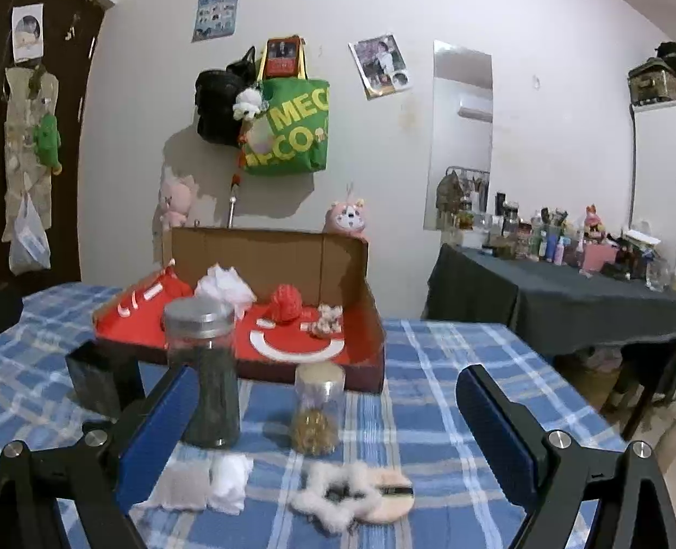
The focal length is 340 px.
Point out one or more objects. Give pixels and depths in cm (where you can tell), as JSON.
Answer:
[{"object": "metal lid", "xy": [200, 316], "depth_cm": 22.1}, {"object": "dark side table", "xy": [562, 303], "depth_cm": 77.9}, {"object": "small jar", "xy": [318, 409], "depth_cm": 24.9}, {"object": "red floor", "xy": [356, 348], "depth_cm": 45.3}, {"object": "white mesh puff", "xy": [225, 284]}, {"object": "small pale toy", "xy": [326, 320], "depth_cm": 49.1}]

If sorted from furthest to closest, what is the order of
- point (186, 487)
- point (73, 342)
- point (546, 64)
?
point (546, 64)
point (73, 342)
point (186, 487)

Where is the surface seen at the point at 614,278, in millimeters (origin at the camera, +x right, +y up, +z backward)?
(1161, -17, -1053)

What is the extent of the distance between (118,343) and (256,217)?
1130 mm

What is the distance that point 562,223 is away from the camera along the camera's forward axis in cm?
125.4

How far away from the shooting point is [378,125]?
1316 mm

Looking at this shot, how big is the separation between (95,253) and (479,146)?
196.8 cm

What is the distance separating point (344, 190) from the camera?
1.384m

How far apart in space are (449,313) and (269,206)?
864 mm

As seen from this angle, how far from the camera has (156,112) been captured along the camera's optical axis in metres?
1.278

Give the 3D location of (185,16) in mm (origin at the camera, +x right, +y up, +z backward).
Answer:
(-736, 1273, -1153)

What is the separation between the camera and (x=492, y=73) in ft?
4.081

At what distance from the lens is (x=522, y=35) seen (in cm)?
118.2

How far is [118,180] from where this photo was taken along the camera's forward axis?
135.1cm

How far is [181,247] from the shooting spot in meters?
0.568

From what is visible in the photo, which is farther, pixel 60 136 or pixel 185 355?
pixel 60 136

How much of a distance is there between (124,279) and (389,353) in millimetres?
1546

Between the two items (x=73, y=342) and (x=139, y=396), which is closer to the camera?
(x=139, y=396)
